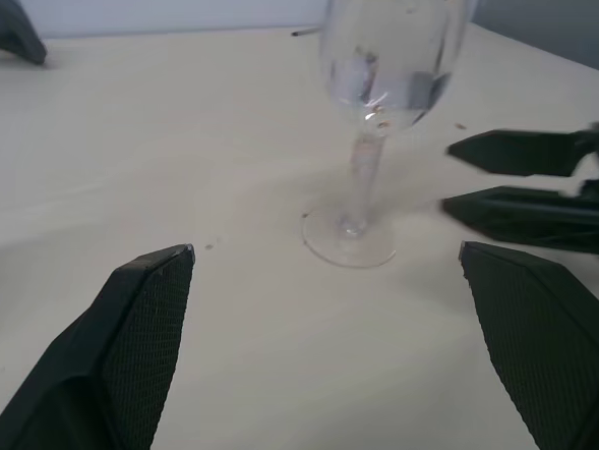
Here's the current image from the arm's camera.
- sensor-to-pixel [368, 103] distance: 8.0 in
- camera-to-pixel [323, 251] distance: 10.7 in
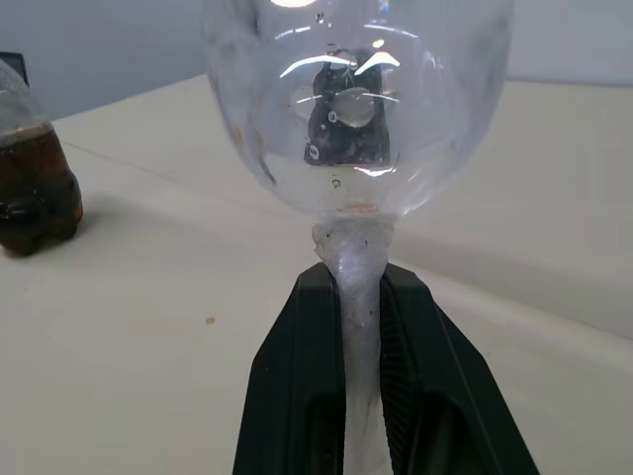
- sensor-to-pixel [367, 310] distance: 3.1 in
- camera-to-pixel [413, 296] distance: 3.0 in
